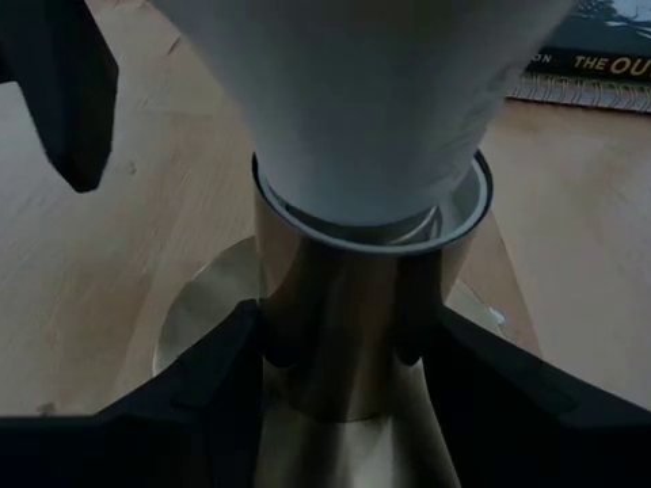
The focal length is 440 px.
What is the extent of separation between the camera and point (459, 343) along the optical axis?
0.276 feet

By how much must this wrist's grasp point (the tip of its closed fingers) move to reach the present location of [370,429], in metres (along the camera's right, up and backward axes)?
(0.007, -0.028, -0.004)

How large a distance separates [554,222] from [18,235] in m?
0.216

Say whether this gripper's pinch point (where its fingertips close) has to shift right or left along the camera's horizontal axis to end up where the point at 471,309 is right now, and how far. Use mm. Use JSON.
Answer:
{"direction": "right", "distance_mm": 44}

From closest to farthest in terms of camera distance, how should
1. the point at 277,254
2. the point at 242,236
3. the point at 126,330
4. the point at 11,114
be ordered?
the point at 277,254 < the point at 126,330 < the point at 242,236 < the point at 11,114

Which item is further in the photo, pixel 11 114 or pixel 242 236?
pixel 11 114

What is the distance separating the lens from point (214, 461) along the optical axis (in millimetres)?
61

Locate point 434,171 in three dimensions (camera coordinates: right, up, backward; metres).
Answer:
(0.015, 0.010, -0.062)

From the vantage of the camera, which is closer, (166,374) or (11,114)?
(166,374)

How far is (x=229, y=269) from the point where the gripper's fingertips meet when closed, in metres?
0.052

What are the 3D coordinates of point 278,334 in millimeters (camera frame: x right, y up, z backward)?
(-10, -19, -93)

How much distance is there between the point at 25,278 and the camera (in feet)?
0.484

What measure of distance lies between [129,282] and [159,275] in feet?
0.034

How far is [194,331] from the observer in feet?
0.428

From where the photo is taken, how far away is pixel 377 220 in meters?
0.069

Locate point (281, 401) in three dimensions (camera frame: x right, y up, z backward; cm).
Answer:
(-1.2, -4.2, -11.7)

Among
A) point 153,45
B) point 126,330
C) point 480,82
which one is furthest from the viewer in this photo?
point 153,45

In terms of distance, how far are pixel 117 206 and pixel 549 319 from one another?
169 millimetres

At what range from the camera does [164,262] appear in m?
0.158

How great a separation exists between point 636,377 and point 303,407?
11.1 centimetres

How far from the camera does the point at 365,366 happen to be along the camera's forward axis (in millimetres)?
93

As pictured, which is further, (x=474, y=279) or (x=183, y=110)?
(x=183, y=110)

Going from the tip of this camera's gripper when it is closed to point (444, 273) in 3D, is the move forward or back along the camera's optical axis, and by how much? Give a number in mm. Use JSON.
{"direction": "back", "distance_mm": 33}

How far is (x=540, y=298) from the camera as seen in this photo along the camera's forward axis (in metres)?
0.161

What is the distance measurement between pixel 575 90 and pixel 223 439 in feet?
0.923

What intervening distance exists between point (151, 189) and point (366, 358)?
0.437 ft

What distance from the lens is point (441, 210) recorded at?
7.7 cm
